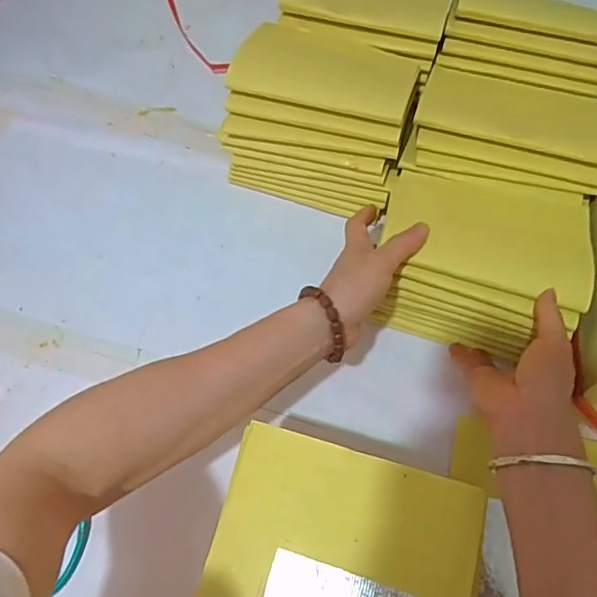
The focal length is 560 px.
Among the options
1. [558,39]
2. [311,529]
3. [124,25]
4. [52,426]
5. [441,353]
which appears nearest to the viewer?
[52,426]

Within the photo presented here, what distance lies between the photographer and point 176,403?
332 millimetres

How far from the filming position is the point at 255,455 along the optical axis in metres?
0.369

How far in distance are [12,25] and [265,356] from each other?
2.021 feet

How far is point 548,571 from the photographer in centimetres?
30.7

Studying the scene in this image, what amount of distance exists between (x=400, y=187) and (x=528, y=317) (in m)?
0.164

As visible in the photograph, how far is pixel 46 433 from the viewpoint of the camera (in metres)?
0.308

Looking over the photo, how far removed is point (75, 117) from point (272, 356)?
1.427ft

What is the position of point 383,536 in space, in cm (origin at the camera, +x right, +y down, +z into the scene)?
(5.4, 15.0, 35.0)

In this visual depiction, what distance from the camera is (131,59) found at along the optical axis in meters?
0.671

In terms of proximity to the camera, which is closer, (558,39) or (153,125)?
(558,39)

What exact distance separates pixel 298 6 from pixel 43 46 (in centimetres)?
33.6

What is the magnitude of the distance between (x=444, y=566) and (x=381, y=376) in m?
0.184

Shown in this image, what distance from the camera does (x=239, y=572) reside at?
343mm

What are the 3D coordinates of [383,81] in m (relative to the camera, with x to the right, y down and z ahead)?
(0.077, -0.195, 0.505)

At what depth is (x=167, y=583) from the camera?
17.07 inches

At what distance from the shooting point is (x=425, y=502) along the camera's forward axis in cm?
35.2

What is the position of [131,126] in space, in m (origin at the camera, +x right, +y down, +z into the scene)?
(-0.189, -0.194, 0.628)

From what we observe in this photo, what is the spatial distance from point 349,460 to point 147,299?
0.271 metres

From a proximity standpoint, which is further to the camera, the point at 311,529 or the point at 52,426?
the point at 311,529

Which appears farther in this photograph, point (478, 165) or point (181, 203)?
point (181, 203)

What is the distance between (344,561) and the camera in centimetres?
34.7

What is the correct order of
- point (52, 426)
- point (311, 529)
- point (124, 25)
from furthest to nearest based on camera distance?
point (124, 25) > point (311, 529) > point (52, 426)
